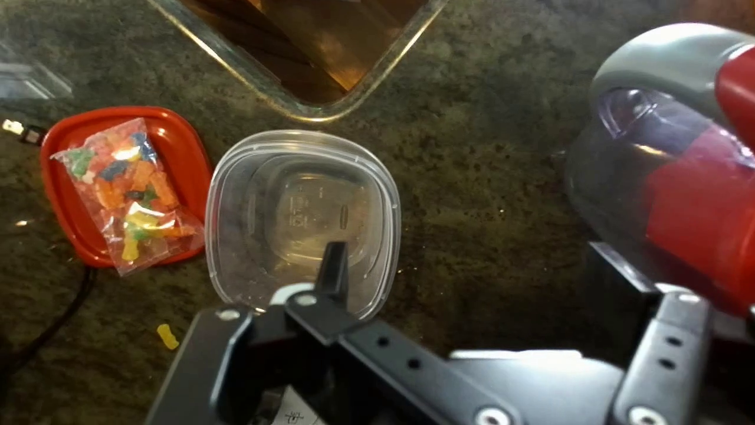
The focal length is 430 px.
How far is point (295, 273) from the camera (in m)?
0.44
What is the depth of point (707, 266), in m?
0.20
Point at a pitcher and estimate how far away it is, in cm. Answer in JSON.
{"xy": [696, 195], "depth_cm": 20.9}
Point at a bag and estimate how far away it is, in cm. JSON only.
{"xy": [127, 188], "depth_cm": 40.2}
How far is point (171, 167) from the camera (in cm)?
41.9
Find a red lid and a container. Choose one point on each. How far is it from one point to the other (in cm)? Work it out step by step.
Red lid: pixel (177, 141), depth ≈ 41.1 cm
Container: pixel (303, 212), depth ≈ 43.0 cm
Gap across the image ≈ 13.4 cm
Depth gap = 43.0 - 41.1 = 1.9 cm
Distance = sqrt(gap across the image^2 + depth gap^2) = sqrt(13.4^2 + 1.9^2) = 13.5 cm
